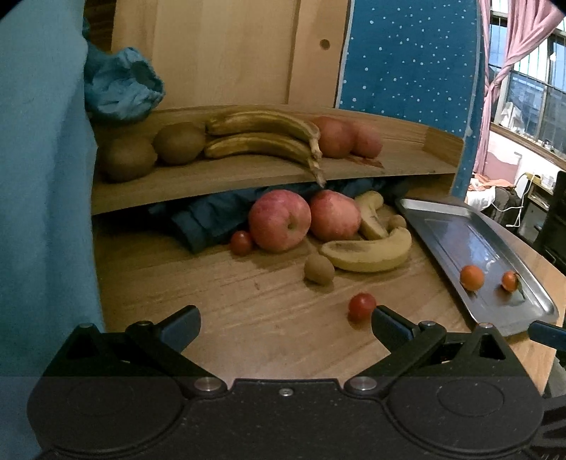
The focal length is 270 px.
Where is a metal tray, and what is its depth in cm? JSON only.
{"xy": [455, 232], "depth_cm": 37.6}
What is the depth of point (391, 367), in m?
0.064
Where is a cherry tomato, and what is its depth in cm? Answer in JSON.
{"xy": [362, 304], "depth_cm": 21.0}
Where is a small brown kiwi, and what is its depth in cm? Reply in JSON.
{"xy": [179, 142], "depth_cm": 27.2}
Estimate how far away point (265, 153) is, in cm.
34.4
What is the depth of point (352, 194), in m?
0.364
